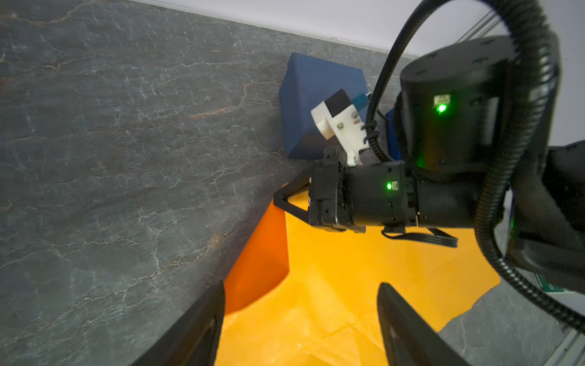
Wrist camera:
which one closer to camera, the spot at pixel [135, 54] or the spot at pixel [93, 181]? spot at pixel [93, 181]
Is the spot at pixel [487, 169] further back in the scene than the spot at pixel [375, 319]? No
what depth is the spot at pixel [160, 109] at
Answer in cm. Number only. 28.4
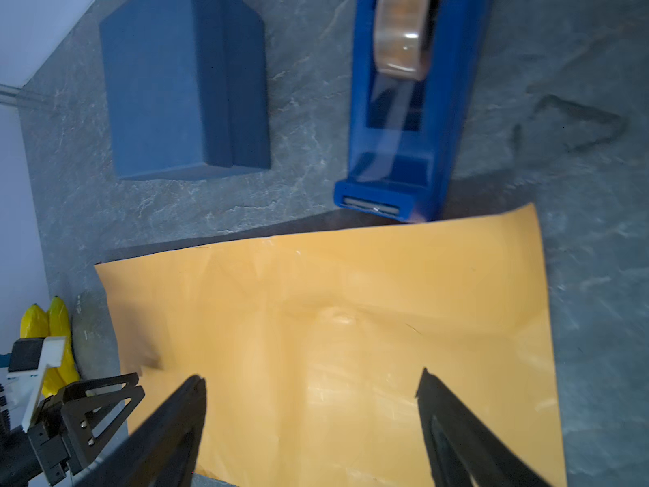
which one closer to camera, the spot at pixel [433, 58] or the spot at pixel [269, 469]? spot at pixel [433, 58]
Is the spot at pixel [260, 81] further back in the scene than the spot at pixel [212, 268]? No
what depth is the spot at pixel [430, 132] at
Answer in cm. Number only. 14.0
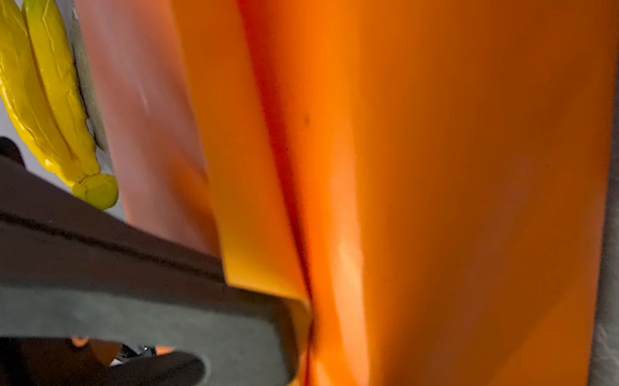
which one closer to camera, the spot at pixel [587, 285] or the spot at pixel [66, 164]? spot at pixel [587, 285]
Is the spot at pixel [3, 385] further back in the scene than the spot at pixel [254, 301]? Yes
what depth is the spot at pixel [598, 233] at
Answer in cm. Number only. 11.6
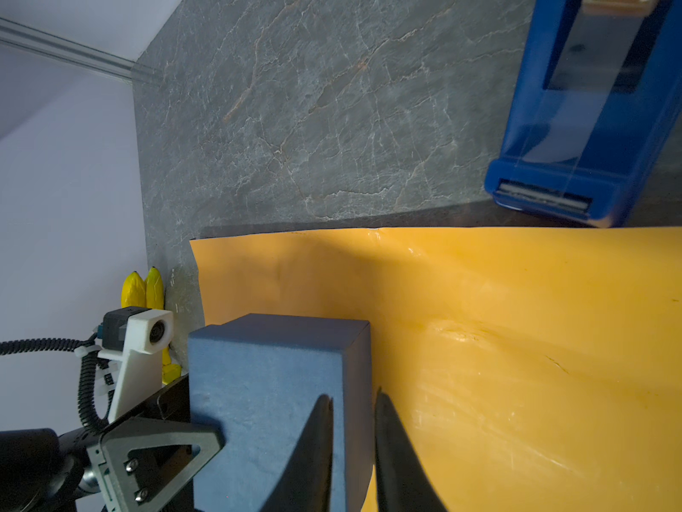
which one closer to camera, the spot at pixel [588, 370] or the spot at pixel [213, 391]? spot at pixel [588, 370]
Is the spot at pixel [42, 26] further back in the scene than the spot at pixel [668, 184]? Yes
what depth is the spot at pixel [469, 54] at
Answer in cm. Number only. 17.8
